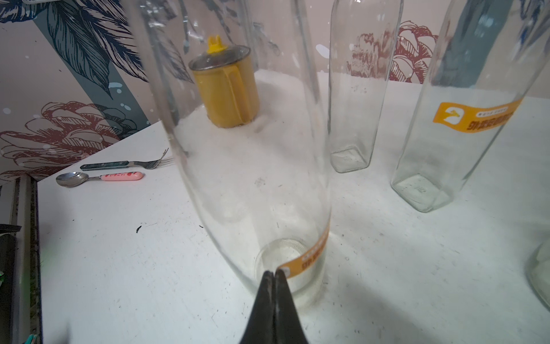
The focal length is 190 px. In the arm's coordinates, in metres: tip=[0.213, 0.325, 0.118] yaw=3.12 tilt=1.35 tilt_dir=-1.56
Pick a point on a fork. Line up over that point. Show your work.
Fork: at (149, 165)
Spot straight below the gripper: (294, 340)
Gap right in the image ≈ -0.262 m
Gap up in the image ≈ 0.252 m
Image right, in the arm's axes = (cos(yaw), sin(yaw)) = (cos(3.12), sin(3.12)) = (-1.000, 0.022)
Image up, in the arm's axes = (-sin(yaw), cos(yaw)) = (-0.022, -1.000)
Move = gap right · image right + gap up · image up = -0.262 · (-1.000, 0.022) + 0.252 · (-0.022, -1.000) = (0.256, -0.258) m
Goal = tip + move = (0.213, 0.325) + (0.256, -0.258) = (0.469, 0.067) m
Length of the move = √(0.256² + (-0.258)²) = 0.363 m
Lined up to begin with (within 0.02 m)? 0.363 ≥ 0.02, so no
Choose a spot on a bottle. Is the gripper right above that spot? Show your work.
Bottle: at (478, 82)
Spot straight below the gripper: (294, 340)
Gap right in the image ≈ 0.152 m
Gap up in the image ≈ 0.101 m
Image right, in the arm's axes = (cos(yaw), sin(yaw)) = (cos(3.12), sin(3.12)) = (-1.000, 0.022)
Image up, in the arm's axes = (-sin(yaw), cos(yaw)) = (-0.022, -1.000)
Move = gap right · image right + gap up · image up = 0.152 · (-1.000, 0.022) + 0.101 · (-0.022, -1.000) = (-0.154, -0.098) m
Goal = tip + move = (0.213, 0.325) + (-0.154, -0.098) = (0.059, 0.227) m
Length of the move = √((-0.154)² + (-0.098)²) = 0.183 m
Lined up (within 0.02 m)? 0.183 ≥ 0.02, so no
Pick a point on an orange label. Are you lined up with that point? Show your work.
Orange label: at (461, 117)
Spot straight below the gripper: (294, 340)
Gap right in the image ≈ 0.151 m
Gap up in the image ≈ 0.101 m
Image right, in the arm's axes = (cos(yaw), sin(yaw)) = (cos(3.12), sin(3.12)) = (-1.000, 0.022)
Image up, in the arm's axes = (-sin(yaw), cos(yaw)) = (-0.022, -1.000)
Move = gap right · image right + gap up · image up = 0.151 · (-1.000, 0.022) + 0.101 · (-0.022, -1.000) = (-0.153, -0.098) m
Goal = tip + move = (0.213, 0.325) + (-0.153, -0.098) = (0.060, 0.227) m
Length of the move = √((-0.153)² + (-0.098)²) = 0.182 m
Lined up (within 0.02 m)? 0.182 ≥ 0.02, so no
